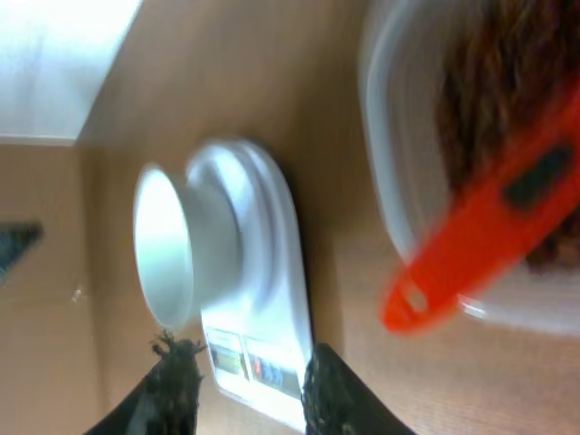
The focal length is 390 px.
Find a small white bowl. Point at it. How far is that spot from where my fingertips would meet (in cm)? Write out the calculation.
Where the fingertips would meet: pixel (255, 360), depth ≈ 9.5 cm
Small white bowl: pixel (185, 230), depth ≈ 25.5 cm
Ahead = object depth - fingertip depth = 25.5 - 9.5 = 16.0 cm
Right of the fingertips ≈ -4.6 cm
Down from the fingertips ≈ -2.6 cm
Total distance = √(ahead² + right² + down²) = √(16.0² + (-4.6)² + (-2.6)²) = 16.8 cm
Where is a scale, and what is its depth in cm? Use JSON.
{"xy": [255, 322], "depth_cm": 31.0}
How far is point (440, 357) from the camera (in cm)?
20.4
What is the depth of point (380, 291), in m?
0.23
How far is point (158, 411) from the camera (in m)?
0.06
